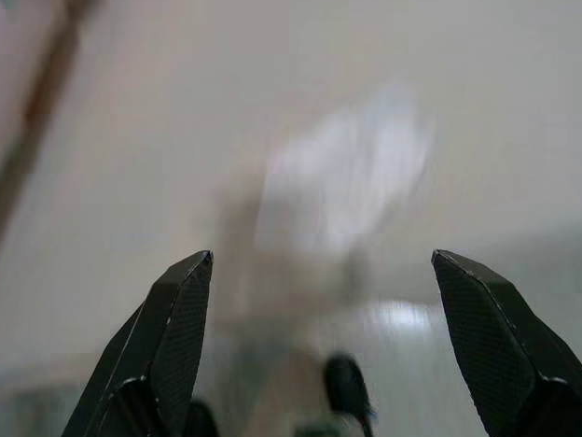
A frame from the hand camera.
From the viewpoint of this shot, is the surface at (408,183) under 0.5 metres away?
Yep.
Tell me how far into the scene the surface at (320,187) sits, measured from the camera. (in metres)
0.250 metres.
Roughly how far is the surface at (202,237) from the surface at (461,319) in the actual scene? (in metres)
0.193 metres.
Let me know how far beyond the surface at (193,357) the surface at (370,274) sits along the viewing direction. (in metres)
0.162 metres.
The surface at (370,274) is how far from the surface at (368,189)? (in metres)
0.057 metres.
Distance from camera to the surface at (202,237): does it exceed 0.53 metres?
Nope.
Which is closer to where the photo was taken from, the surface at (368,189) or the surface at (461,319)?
The surface at (461,319).
